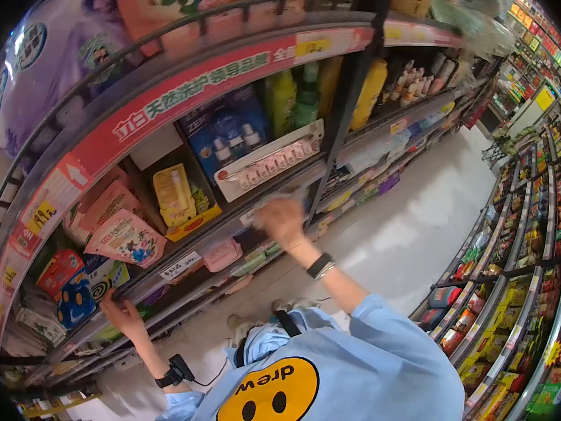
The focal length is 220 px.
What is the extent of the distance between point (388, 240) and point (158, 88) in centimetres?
167.9

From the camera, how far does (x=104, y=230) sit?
9.87 inches

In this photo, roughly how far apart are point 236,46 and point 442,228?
6.491 ft

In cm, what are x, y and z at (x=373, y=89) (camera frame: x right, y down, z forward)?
(19.2, -25.6, 37.1)

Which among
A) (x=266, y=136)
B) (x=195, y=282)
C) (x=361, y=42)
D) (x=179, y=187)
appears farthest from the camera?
(x=195, y=282)

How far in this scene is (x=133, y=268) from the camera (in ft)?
1.159

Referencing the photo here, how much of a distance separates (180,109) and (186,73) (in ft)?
0.104

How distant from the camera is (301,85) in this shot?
33.4 centimetres

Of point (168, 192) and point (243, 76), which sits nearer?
point (243, 76)

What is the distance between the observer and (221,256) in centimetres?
61.5

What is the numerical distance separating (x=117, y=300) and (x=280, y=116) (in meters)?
0.500

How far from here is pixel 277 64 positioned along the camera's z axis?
16.2 cm

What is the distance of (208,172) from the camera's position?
1.341ft

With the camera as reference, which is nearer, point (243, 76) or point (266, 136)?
point (243, 76)

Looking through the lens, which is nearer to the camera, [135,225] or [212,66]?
[212,66]

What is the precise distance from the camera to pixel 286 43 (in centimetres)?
14.7

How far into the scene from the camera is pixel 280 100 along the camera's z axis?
1.132 ft

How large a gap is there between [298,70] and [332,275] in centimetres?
39.8

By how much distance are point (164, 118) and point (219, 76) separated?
5.4 centimetres

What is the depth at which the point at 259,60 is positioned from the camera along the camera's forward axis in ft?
0.492

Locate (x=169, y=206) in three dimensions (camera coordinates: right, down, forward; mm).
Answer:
(-219, -9, 388)

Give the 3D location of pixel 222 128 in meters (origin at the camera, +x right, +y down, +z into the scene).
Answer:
(-0.105, -0.150, 0.365)

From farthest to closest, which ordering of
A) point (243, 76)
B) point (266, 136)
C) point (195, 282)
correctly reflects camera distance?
point (195, 282), point (266, 136), point (243, 76)
